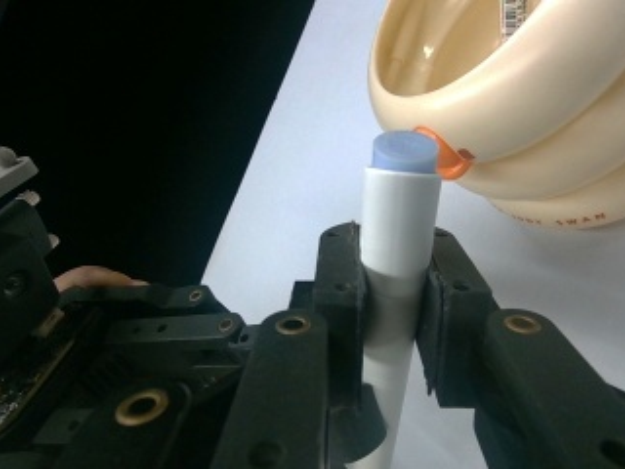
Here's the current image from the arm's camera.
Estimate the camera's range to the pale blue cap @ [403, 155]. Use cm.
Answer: 7.9
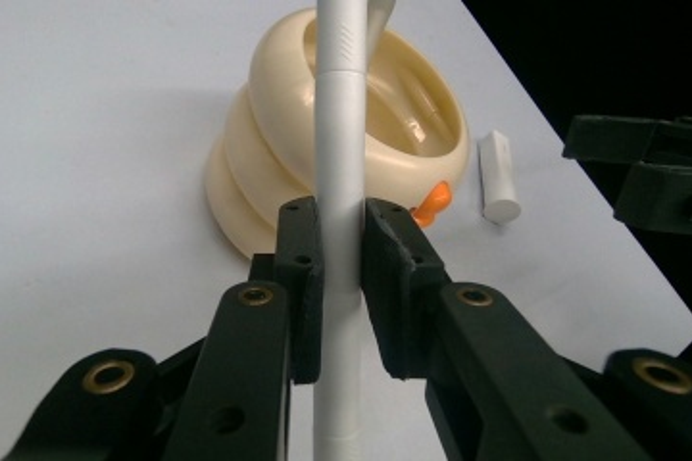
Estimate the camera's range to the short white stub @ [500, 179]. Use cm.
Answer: 32.8
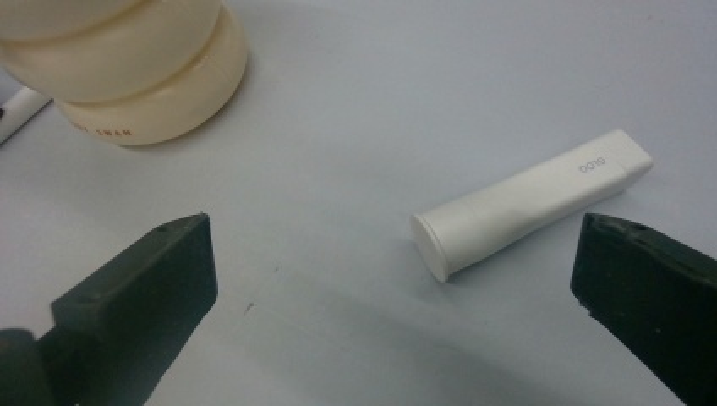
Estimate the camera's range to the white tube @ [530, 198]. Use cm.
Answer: 12.4
